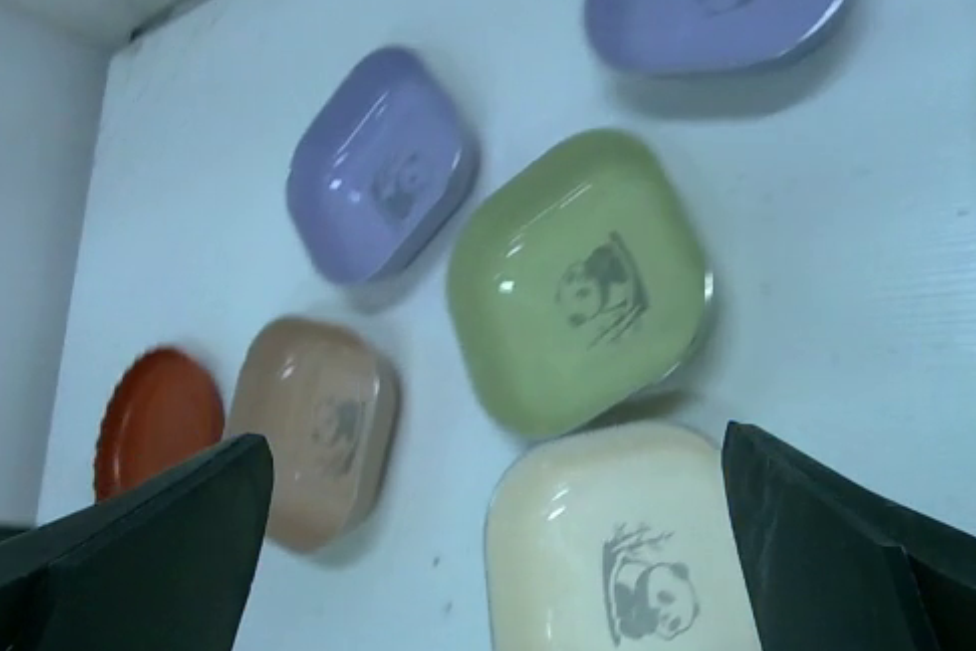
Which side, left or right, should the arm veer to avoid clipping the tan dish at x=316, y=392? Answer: right
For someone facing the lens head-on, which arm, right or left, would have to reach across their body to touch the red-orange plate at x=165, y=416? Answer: left
